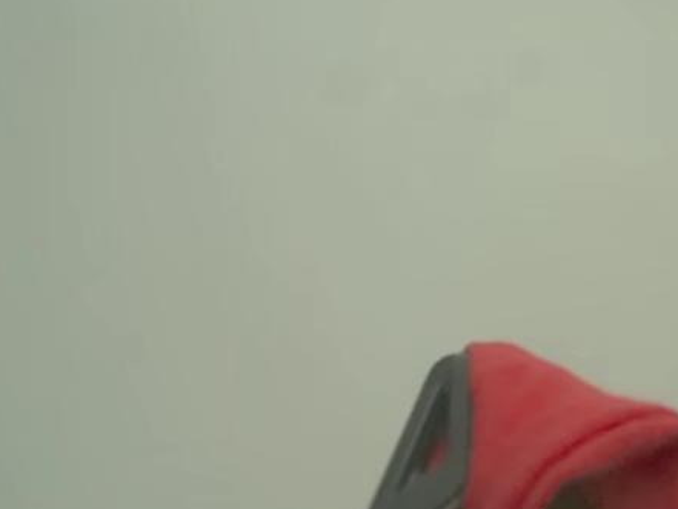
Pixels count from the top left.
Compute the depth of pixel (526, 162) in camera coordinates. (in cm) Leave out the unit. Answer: 58.2
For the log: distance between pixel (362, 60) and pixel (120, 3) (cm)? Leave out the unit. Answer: 15.6
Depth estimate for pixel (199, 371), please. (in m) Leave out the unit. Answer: 0.513
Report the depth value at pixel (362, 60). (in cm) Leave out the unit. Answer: 56.7
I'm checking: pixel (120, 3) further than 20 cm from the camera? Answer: yes
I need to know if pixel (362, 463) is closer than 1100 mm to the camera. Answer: yes
